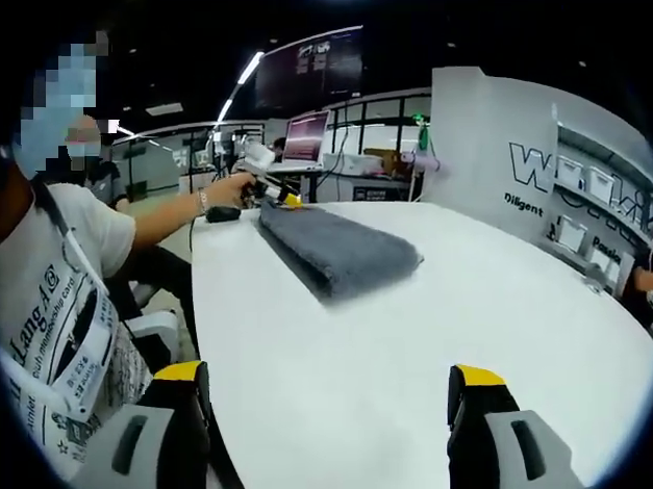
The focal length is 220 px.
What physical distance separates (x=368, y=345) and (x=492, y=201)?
262.4 cm

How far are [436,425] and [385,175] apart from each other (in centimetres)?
281.0

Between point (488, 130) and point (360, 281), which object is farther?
point (488, 130)

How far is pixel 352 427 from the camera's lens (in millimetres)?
104

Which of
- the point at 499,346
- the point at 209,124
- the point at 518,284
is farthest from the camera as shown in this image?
the point at 209,124

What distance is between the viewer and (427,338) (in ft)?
0.641

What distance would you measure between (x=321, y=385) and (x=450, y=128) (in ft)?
9.709

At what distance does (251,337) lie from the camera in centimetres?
18.6

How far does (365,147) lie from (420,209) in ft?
13.133

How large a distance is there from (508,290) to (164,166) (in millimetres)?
6983

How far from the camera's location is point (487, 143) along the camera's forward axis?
1.834 m

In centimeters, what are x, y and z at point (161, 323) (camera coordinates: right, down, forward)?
(-39.5, 17.8, 38.9)

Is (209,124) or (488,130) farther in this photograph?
(209,124)

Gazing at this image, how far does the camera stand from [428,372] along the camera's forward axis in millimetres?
150

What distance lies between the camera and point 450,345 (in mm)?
183

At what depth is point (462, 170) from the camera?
84.66 inches

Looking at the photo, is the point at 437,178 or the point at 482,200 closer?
the point at 482,200

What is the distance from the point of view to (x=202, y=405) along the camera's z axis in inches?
2.44

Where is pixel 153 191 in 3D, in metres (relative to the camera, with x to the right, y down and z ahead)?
(-4.843, -1.595, 4.626)

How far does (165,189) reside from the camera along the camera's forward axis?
4839 millimetres

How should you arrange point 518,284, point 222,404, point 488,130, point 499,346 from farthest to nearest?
1. point 488,130
2. point 518,284
3. point 499,346
4. point 222,404

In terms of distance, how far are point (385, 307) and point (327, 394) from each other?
141mm

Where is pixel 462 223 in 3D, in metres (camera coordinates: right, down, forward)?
(0.548, -0.096, 0.759)
